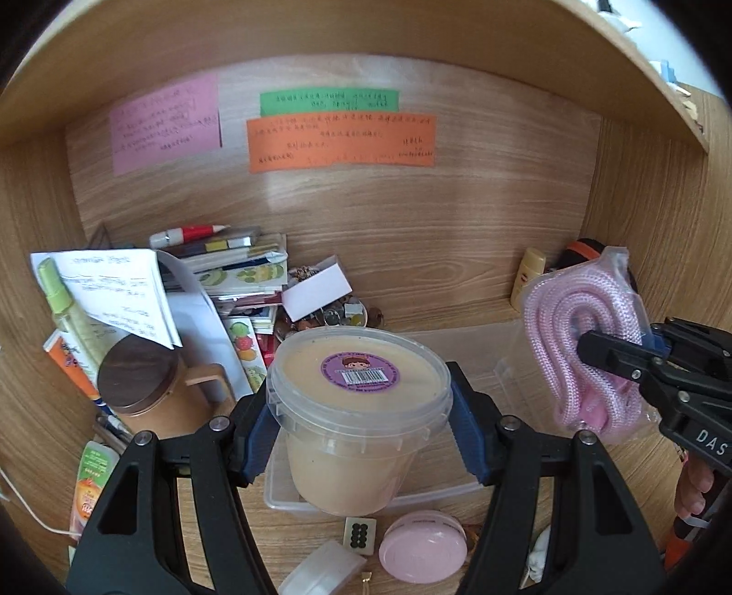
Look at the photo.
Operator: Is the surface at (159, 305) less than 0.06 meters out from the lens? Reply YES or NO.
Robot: NO
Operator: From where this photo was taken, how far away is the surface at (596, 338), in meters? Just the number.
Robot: 0.102
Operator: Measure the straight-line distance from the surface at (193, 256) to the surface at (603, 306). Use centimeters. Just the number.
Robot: 32.2
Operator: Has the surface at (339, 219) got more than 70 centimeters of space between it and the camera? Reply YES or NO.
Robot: NO
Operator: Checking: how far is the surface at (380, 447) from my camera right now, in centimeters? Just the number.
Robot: 7.1
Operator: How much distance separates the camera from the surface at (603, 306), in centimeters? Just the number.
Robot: 9.7
